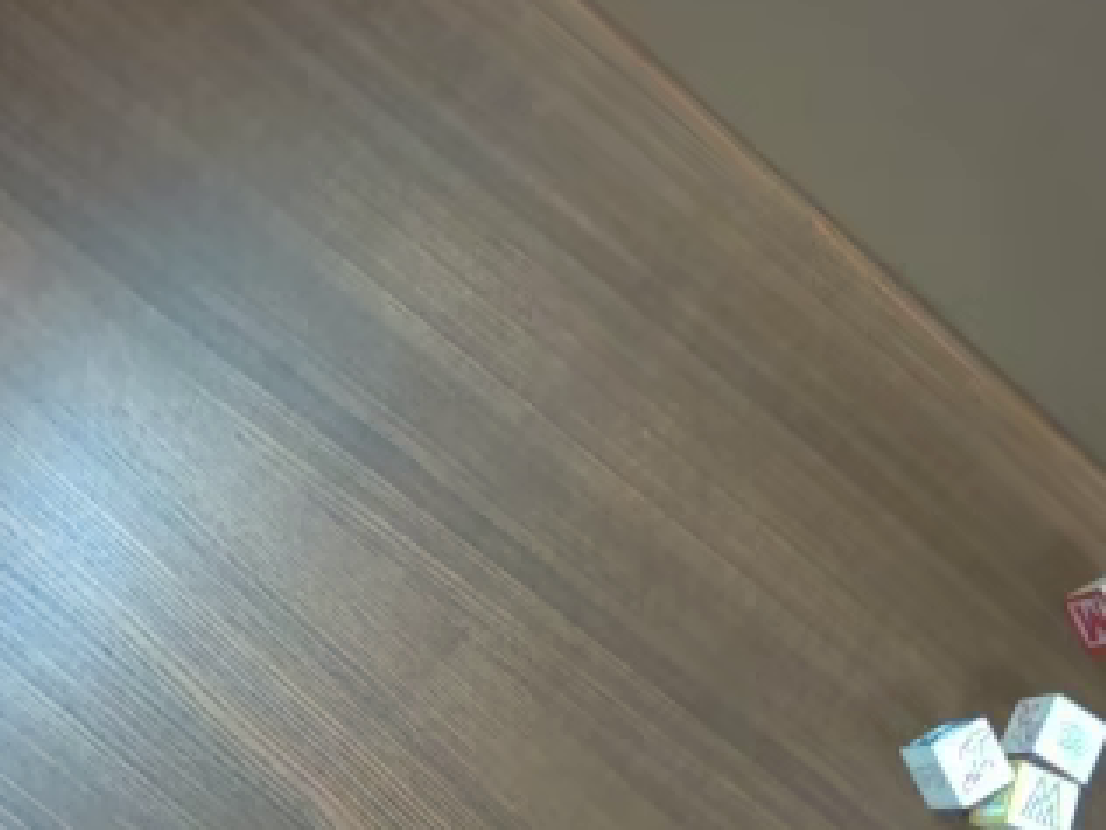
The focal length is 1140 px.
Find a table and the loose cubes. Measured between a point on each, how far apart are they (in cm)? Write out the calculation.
Table: pixel (113, 481), depth ~ 47.2 cm
Loose cubes: pixel (1051, 758), depth ~ 50.0 cm
Offset in the image plane ~ 42.1 cm
Depth offset = 50.0 - 47.2 = 2.8 cm
Total distance = sqrt(offset in the image plane**2 + depth offset**2) = sqrt(42.1**2 + 2.8**2) = 42.2 cm
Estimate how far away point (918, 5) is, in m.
0.474
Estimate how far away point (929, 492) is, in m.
0.552
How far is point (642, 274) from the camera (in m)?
0.546
